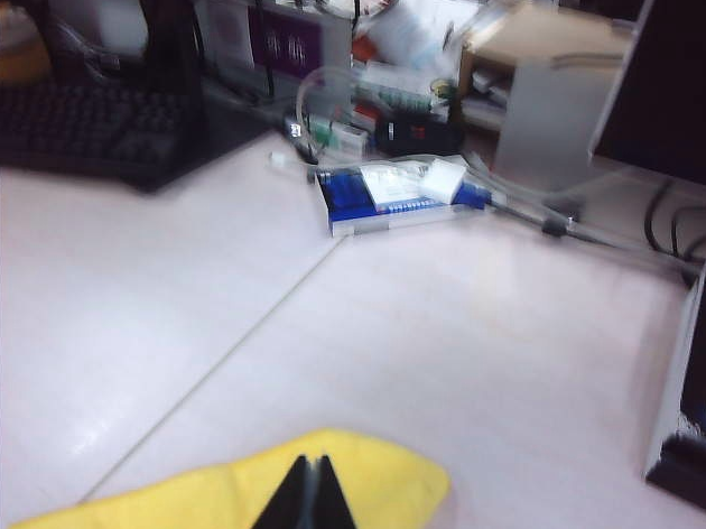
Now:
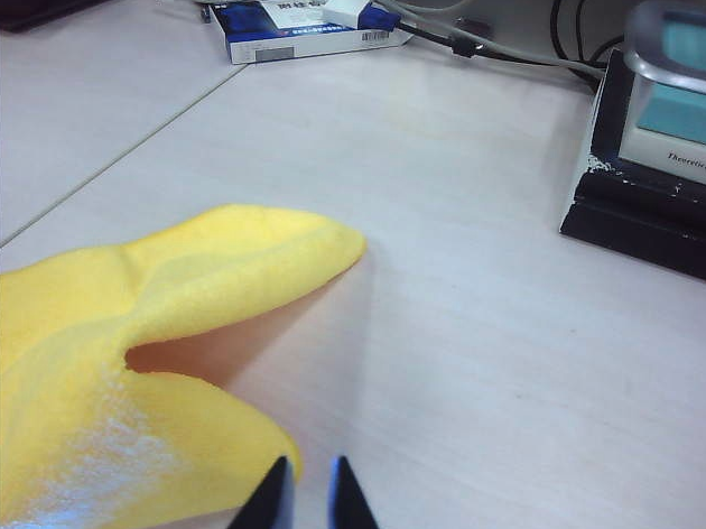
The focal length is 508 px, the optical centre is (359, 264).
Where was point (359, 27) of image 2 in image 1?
[451, 203]
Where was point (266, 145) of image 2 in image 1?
[359, 340]
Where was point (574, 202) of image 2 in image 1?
[661, 457]
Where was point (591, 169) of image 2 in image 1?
[679, 432]
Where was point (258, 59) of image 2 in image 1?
[356, 232]
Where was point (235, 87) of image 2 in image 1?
[334, 266]
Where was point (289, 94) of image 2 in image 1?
[382, 276]
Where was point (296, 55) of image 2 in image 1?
[391, 226]
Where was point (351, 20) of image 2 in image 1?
[444, 199]
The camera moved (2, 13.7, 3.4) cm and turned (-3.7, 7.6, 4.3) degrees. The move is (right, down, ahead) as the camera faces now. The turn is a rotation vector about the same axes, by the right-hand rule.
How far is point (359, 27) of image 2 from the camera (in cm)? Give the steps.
In image 1: (451, 203)
Lens distortion: small
Corrected for the turn = (451, 203) rotated by (3.7, -7.6, -4.3) degrees = (377, 166)
Shift in y = 166 - 27 = 139 px
Pixels from centre = 166 - 264 = -98 px
Depth = (focal length * move down - pixels from centre * move ahead) / shift = (508 * 13.7 - (-98) * 3.4) / 139 = (6959.6 - (-333.2)) / 139 = 7292.8 / 139 = 52.5 cm
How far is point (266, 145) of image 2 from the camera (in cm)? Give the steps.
In image 1: (359, 340)
Lens distortion: small
Corrected for the turn = (359, 340) rotated by (3.7, -7.6, -4.3) degrees = (296, 310)
Shift in y = 310 - 145 = 165 px
Pixels from centre = 310 - 264 = 46 px
Depth = (focal length * move down - pixels from centre * move ahead) / shift = (508 * 13.7 - 46 * 3.4) / 165 = (6959.6 - 156.4) / 165 = 6803.2 / 165 = 41.2 cm
